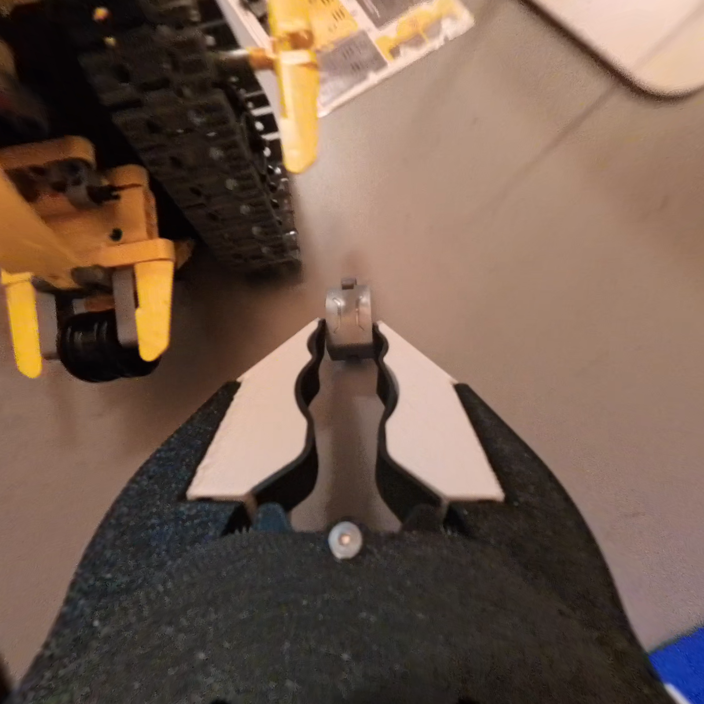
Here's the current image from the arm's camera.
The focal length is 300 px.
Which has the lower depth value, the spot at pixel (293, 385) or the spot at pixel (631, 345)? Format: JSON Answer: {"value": "spot at pixel (293, 385)"}
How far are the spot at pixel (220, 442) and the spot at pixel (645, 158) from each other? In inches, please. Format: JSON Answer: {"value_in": 10.6}
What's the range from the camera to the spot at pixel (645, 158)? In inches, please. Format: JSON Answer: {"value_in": 7.0}
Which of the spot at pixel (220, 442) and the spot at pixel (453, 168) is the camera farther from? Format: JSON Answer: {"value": "spot at pixel (453, 168)"}
